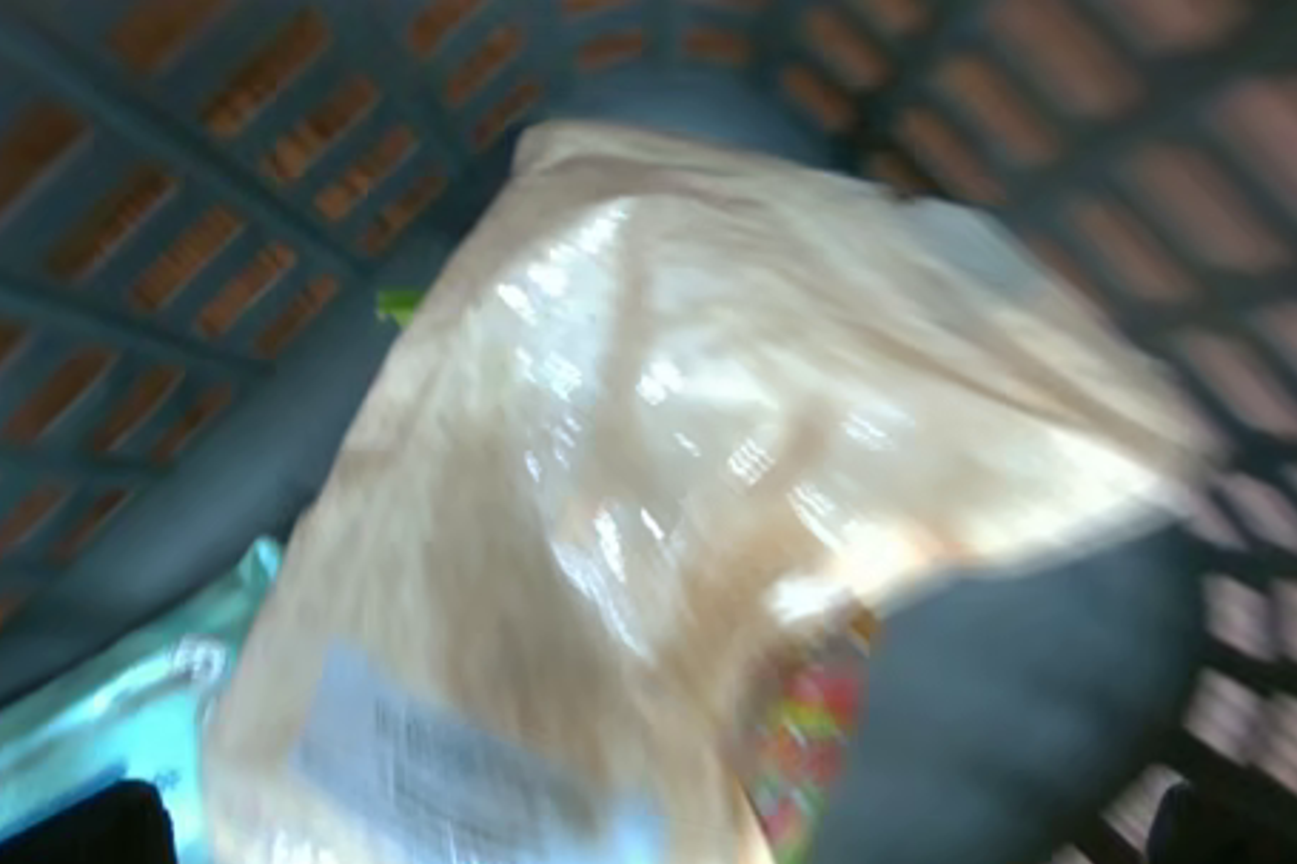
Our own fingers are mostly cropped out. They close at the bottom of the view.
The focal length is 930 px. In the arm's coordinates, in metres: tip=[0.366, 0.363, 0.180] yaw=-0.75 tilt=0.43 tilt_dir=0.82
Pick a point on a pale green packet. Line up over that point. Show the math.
Pale green packet: pixel (101, 731)
Where the gripper would land: (642, 625)
Gap right in the image ≈ -0.128 m
Gap up in the image ≈ -0.024 m
Image right, in the arm's axes = (cos(yaw), sin(yaw)) = (cos(-0.75), sin(-0.75)) = (0.732, -0.682)
Image up, in the arm's axes = (-sin(yaw), cos(yaw)) = (0.682, 0.732)
Move = gap right * image right + gap up * image up = -0.128 * (0.732, -0.682) + (-0.024) * (0.682, 0.732) = (-0.110, 0.070) m
New position = tip + move = (0.366, 0.363) + (-0.110, 0.070) = (0.256, 0.433) m
Distance to move = sqrt((-0.110)^2 + 0.070^2) = 0.130 m
Lined up before the move (within 0.02 m)? 0.130 >= 0.02, so no
